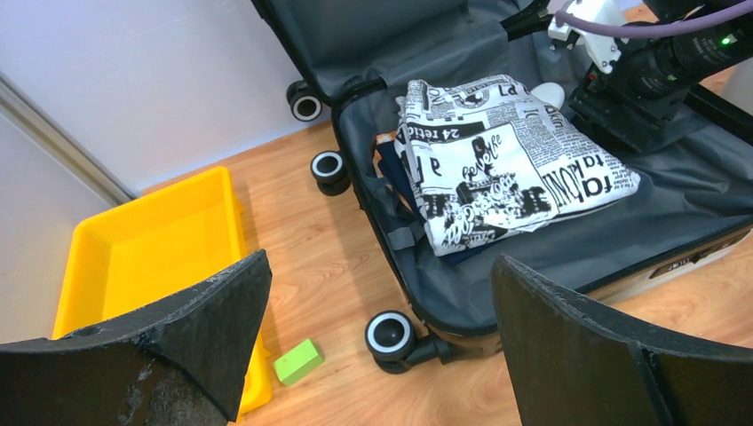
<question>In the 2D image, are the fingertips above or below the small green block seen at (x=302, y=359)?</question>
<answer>Above.</answer>
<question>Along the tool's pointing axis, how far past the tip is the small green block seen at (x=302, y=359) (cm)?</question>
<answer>~6.5 cm.</answer>
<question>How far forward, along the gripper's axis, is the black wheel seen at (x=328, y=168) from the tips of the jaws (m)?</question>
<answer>~0.342 m.</answer>
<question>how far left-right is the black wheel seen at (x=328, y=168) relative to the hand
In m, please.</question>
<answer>Left 0.084 m.</answer>
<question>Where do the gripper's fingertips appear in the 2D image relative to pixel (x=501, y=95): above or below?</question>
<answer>Below.</answer>
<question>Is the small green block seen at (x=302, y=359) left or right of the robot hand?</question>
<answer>Left.</answer>
